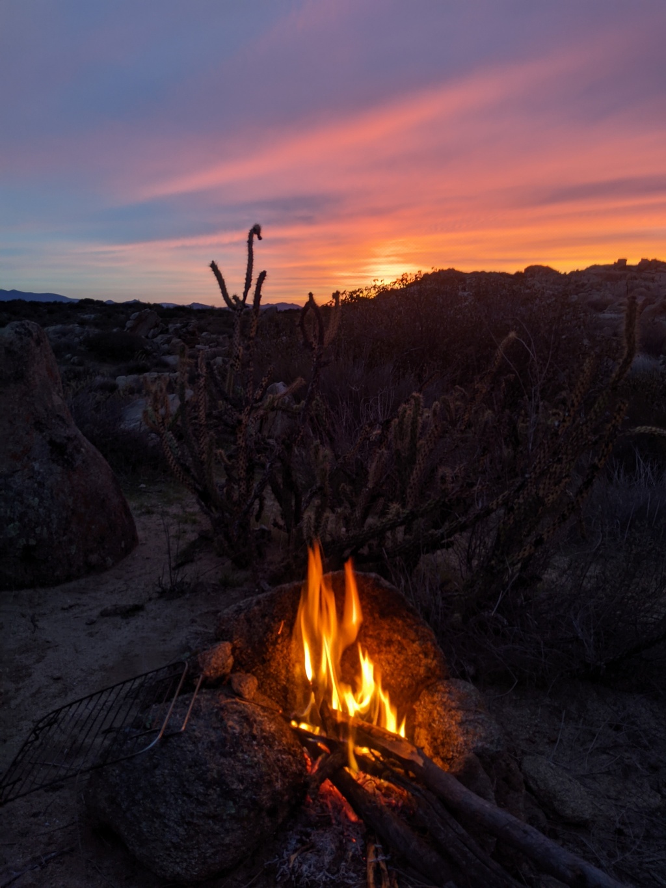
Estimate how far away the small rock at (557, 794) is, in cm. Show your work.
Edge pixels: (521, 764), (592, 817)
Actual span ≈ 32.0 cm
Span in pixels = √((592 − 521)² + (817 − 764)²) = 89 px
Focal length ≈ 580 px
Depth = focal length × actual span ÷ span in pixels = 580 × 32.0 ÷ 89 = 208.5 cm
